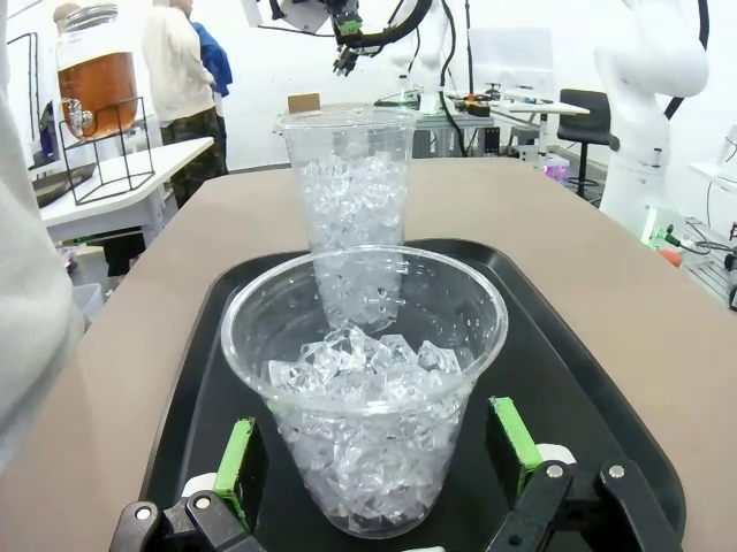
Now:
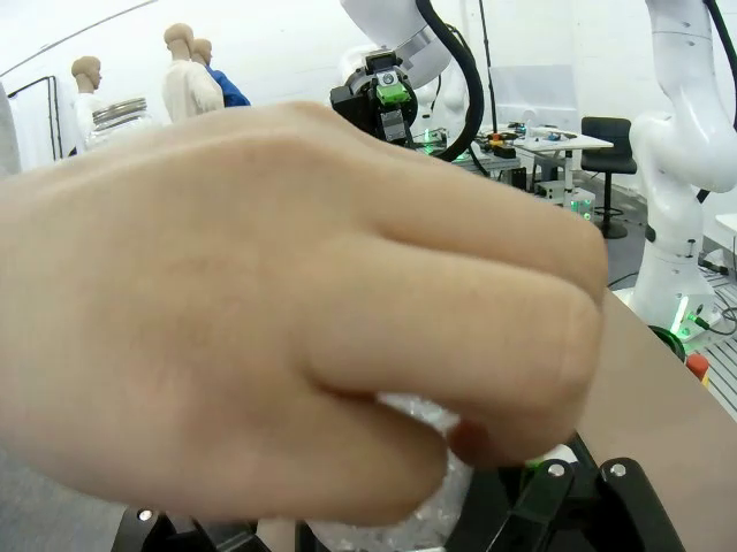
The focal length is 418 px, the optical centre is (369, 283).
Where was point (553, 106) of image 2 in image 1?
[529, 67]
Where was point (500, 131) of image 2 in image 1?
[476, 93]
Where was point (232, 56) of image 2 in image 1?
[213, 14]
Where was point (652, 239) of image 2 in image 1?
[616, 148]
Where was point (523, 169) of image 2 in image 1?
[497, 129]
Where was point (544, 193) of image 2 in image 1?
[517, 156]
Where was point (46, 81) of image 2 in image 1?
[28, 37]
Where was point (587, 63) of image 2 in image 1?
[570, 39]
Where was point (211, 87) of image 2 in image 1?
[188, 33]
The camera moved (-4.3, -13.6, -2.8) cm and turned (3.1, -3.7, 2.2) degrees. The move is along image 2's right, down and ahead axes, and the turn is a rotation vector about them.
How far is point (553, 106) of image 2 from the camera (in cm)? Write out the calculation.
Same point in image 1: (529, 67)
Lens distortion: too large to triangulate
Depth ≈ 192.2 cm
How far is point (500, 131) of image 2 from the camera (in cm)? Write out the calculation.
Same point in image 1: (476, 93)
Lens distortion: too large to triangulate
Depth ≈ 248.3 cm
